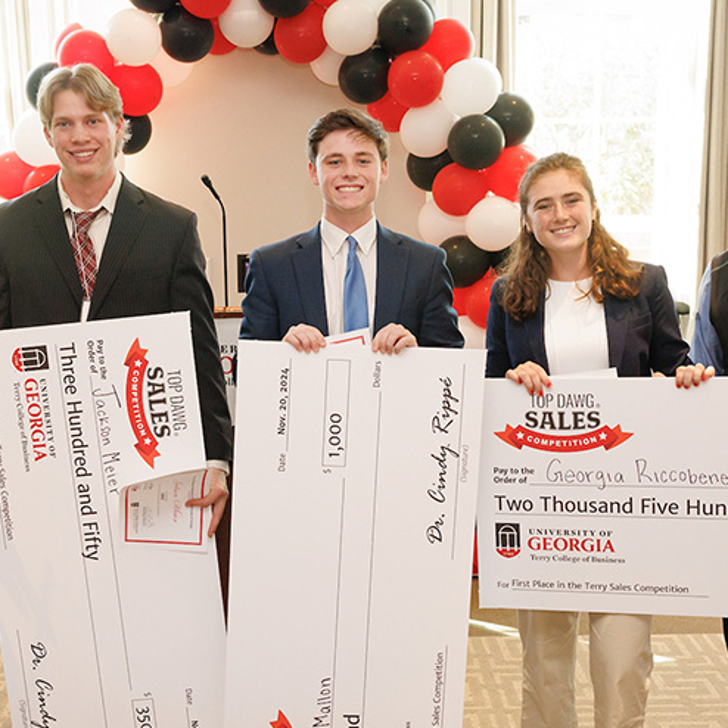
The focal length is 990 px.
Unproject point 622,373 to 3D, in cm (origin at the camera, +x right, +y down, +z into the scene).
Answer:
(57, 2, 223)

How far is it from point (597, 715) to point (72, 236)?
1.61 metres

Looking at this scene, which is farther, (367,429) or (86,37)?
(86,37)

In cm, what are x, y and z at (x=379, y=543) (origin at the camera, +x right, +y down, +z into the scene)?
(3, 38, 209)

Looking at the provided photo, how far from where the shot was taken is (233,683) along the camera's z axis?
212 centimetres

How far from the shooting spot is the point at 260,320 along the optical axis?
2304 mm

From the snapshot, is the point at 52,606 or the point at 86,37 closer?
the point at 52,606

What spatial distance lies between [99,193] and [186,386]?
511 millimetres

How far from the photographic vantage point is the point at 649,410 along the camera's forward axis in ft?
7.04

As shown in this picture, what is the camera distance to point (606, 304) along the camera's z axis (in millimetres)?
2212

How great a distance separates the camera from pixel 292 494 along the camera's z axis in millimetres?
2089

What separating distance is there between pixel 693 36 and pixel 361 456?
354 centimetres

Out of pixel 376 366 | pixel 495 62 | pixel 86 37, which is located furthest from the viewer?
pixel 495 62

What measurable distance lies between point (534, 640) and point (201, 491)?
2.76 ft

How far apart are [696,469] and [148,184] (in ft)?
10.1

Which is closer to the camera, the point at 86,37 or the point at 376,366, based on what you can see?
the point at 376,366

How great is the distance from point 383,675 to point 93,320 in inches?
39.8

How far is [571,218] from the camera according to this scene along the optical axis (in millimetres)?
2178

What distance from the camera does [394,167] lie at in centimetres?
446

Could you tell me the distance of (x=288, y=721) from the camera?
2121mm

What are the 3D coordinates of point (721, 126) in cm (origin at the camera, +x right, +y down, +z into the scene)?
(162, -108, 464)

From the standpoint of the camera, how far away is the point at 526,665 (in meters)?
2.33

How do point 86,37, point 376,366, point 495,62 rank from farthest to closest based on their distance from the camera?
point 495,62, point 86,37, point 376,366
